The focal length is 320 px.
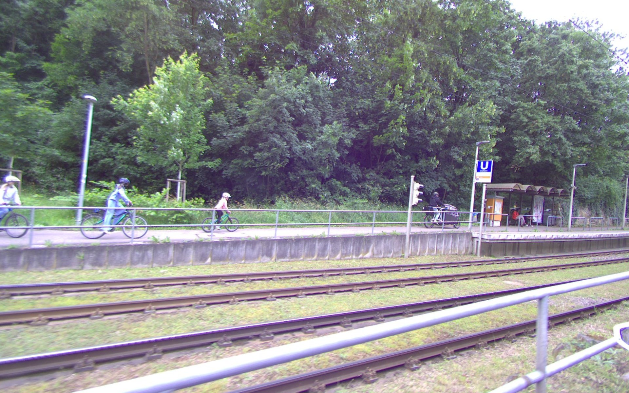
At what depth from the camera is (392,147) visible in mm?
18413

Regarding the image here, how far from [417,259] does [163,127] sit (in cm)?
1121

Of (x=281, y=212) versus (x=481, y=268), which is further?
(x=281, y=212)

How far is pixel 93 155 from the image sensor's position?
19163 mm

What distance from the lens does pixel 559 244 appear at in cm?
1929

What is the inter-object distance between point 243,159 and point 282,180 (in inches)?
100

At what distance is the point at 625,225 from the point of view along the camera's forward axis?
2680 cm

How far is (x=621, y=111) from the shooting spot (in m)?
24.1

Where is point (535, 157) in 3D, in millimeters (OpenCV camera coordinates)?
(14579, -2648, 21524)

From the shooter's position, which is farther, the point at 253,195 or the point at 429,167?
the point at 429,167

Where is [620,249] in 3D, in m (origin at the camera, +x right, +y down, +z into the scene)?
(19.12, 3.04, 20.29)

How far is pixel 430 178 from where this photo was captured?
69.6 feet

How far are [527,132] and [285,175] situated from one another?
812 inches

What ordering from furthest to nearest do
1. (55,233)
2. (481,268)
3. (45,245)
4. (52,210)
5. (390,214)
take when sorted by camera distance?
(390,214) > (52,210) > (481,268) > (55,233) > (45,245)

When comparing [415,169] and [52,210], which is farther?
[415,169]

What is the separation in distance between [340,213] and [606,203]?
28.7m

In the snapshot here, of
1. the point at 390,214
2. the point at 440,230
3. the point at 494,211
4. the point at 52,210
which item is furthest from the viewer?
the point at 494,211

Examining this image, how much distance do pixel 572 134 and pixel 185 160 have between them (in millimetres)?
26733

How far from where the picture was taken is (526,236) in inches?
641

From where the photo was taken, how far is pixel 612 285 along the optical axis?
397 inches

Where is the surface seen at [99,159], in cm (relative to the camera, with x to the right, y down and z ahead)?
(-1306, -227, 1933)

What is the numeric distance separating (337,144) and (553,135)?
15.6 meters

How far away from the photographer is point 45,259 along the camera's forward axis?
7.35 metres
